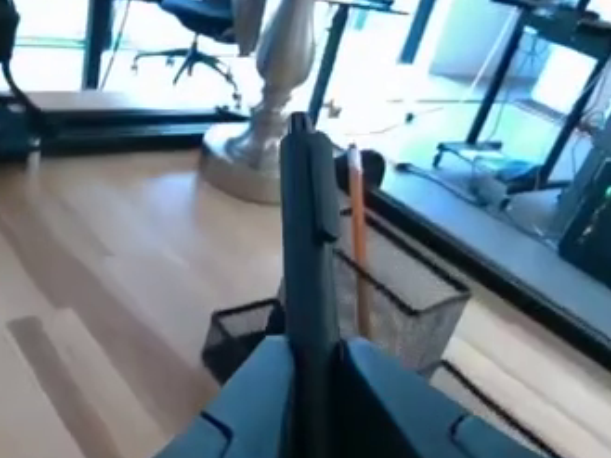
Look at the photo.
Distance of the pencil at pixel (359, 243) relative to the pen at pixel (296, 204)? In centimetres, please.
It comes to 26.7 cm.
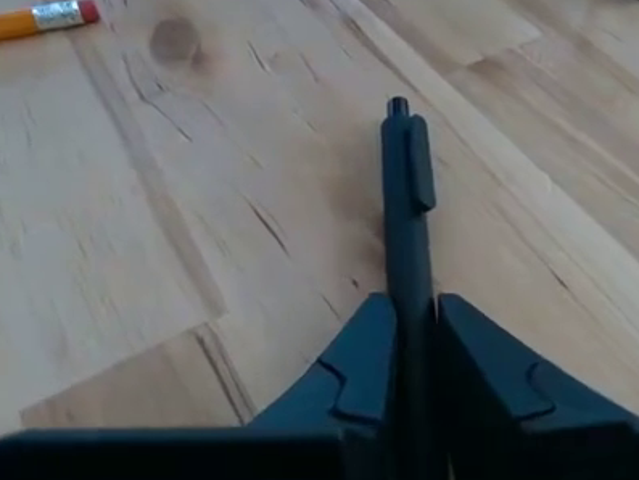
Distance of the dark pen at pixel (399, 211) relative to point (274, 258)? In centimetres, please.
It comes to 3.2 cm.
